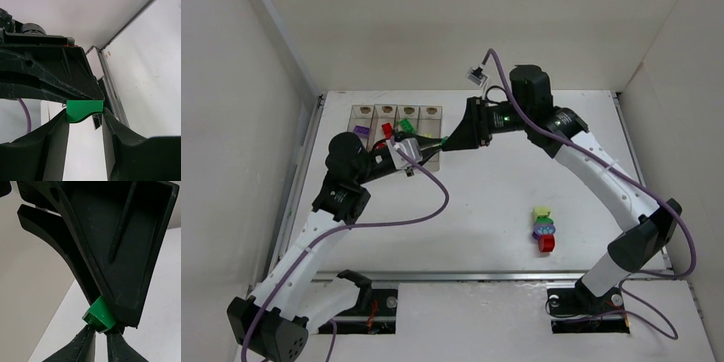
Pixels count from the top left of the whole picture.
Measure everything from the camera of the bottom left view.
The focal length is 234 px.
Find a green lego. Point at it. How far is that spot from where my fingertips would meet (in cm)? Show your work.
Where the fingertips would meet: pixel (99, 329), depth: about 14.9 cm
Green lego: pixel (99, 315), depth: about 12.6 cm
Forward = object depth - fingertip depth = 12.6 - 14.9 = -2.3 cm
Right of the fingertips: about 0.1 cm
Down from the fingertips: about -1.0 cm
Total distance = sqrt(forward^2 + right^2 + down^2) = sqrt((-2.3)^2 + 0.1^2 + (-1.0)^2) = 2.5 cm
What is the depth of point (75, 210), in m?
0.129
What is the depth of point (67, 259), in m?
0.167
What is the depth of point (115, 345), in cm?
10.5
